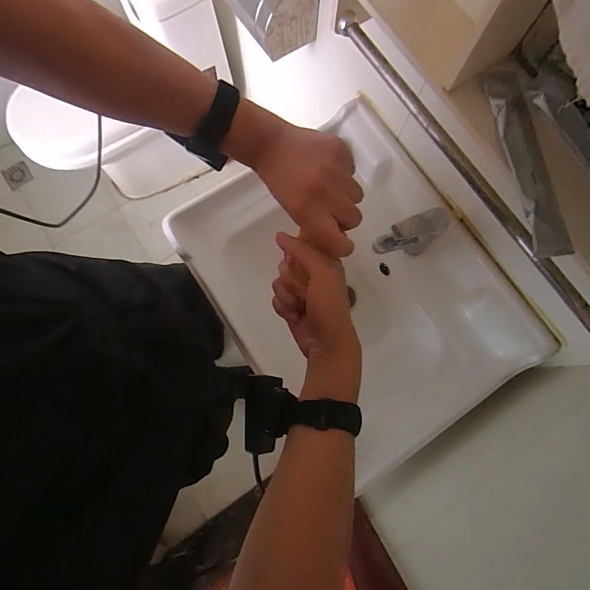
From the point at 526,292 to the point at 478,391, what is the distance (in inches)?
7.66

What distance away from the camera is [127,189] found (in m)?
1.437

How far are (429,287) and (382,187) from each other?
223 millimetres

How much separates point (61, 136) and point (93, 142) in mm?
81

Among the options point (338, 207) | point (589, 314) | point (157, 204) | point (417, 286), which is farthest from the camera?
point (157, 204)

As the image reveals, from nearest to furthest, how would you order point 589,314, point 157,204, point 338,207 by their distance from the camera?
point 338,207 < point 589,314 < point 157,204

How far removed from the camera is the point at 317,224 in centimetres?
34.7

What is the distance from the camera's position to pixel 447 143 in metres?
0.483

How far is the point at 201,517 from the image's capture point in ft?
3.941

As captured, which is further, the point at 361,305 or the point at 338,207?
the point at 361,305

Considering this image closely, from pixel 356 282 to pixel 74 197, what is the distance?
141.9 centimetres

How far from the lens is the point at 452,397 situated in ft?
2.173

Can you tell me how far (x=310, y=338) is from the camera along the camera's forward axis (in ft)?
1.203

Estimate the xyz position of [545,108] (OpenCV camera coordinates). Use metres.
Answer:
(0.268, -0.199, 0.392)

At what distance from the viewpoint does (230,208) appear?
722 mm

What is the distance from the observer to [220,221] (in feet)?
2.353

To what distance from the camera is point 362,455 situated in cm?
63.6

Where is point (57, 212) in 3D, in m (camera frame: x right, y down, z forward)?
(-1.029, -0.358, 1.591)

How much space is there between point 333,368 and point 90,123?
3.735 ft

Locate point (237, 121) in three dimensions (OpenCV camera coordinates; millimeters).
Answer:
(-54, -164, 346)

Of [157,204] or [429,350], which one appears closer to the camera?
[429,350]

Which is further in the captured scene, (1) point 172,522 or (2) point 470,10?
(1) point 172,522

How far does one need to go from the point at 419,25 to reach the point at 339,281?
0.391 metres
